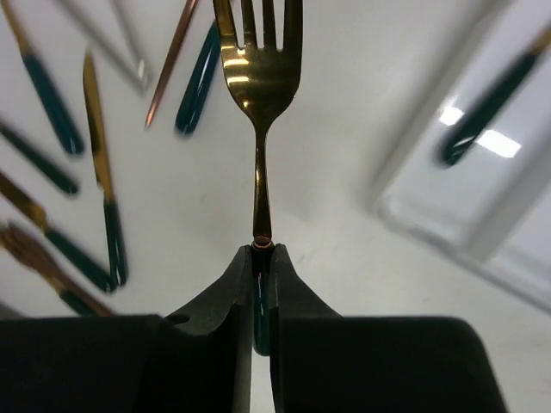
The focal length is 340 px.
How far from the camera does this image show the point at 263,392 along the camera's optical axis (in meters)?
0.07

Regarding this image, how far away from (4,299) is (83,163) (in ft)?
0.60

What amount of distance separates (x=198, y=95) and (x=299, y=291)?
0.636 feet

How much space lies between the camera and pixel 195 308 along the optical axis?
0.08 m

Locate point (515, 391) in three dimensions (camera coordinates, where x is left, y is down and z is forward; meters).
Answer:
(-0.199, 0.153, 0.282)

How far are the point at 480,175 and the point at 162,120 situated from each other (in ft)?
0.77

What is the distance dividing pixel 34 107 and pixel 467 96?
324mm

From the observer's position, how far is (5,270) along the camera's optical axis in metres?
0.33

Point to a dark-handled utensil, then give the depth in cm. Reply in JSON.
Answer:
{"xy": [487, 99], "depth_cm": 21.7}

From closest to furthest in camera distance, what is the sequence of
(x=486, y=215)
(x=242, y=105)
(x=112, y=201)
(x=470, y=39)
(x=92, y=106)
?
1. (x=242, y=105)
2. (x=470, y=39)
3. (x=486, y=215)
4. (x=92, y=106)
5. (x=112, y=201)

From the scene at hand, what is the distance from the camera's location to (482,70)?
0.700ft

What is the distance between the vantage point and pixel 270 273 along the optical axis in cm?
10.8

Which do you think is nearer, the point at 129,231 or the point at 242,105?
the point at 242,105

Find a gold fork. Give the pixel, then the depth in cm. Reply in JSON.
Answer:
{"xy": [258, 78], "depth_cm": 11.6}

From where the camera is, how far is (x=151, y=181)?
0.906ft

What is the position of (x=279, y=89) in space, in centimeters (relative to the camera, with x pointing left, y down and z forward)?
(-0.1, -4.1, 11.7)

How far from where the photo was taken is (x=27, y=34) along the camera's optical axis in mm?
255

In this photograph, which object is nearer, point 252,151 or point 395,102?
point 395,102

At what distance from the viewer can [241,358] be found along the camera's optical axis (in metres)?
0.06

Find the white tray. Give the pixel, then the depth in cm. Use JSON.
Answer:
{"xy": [431, 227], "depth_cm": 25.0}
